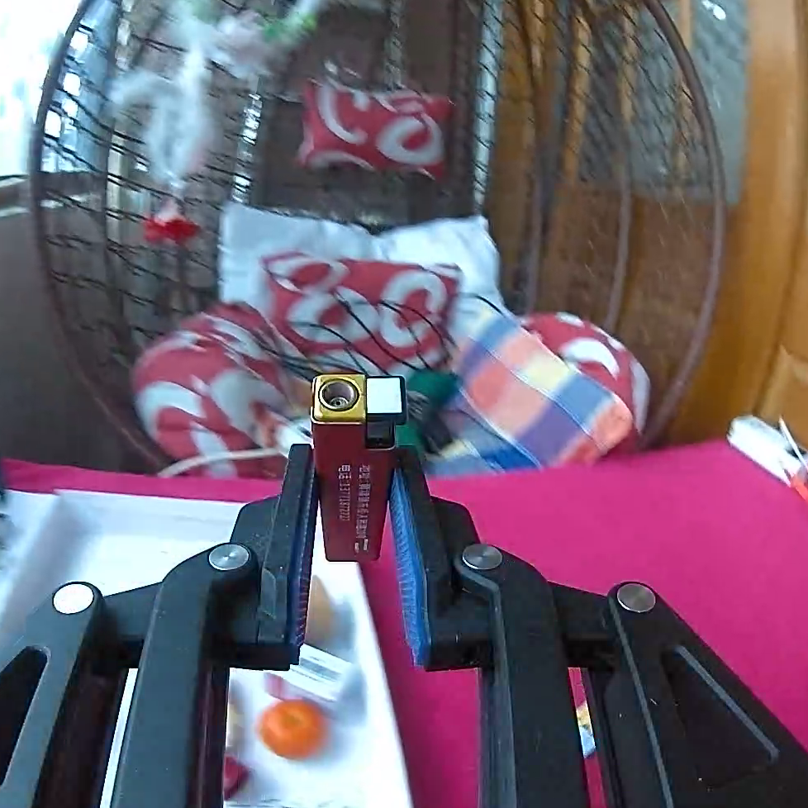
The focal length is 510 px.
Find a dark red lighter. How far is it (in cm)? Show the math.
Pixel: (351, 474)
Edge pixels: (316, 467), (393, 467)
Span in the image = 393 - 316 = 77 px
Real span ≈ 1.7 cm
Distance from the camera = focal length · real span / span in the image = 510 · 1.7 / 77 = 11.3 cm
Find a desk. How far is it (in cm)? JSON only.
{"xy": [686, 544], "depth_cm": 43.1}
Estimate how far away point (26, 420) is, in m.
0.74
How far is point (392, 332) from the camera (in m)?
0.93
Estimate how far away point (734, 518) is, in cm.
46.2
